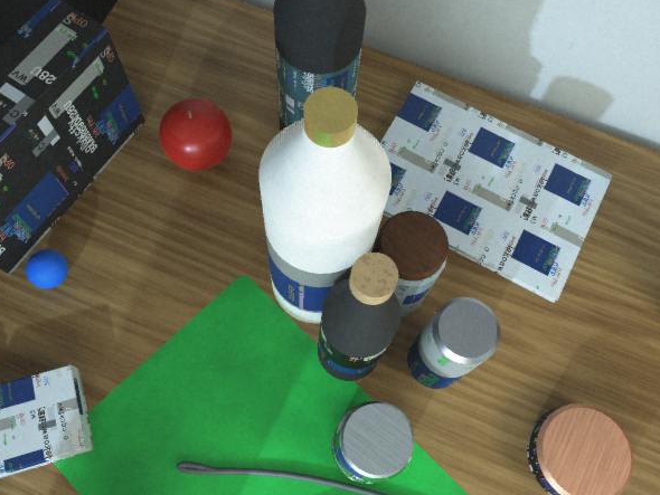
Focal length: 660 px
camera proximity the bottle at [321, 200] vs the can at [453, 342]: bottle
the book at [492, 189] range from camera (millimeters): 688
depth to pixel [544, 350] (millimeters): 642
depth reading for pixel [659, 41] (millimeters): 612
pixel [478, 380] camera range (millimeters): 629
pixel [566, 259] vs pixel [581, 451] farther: pixel [566, 259]
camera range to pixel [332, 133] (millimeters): 360
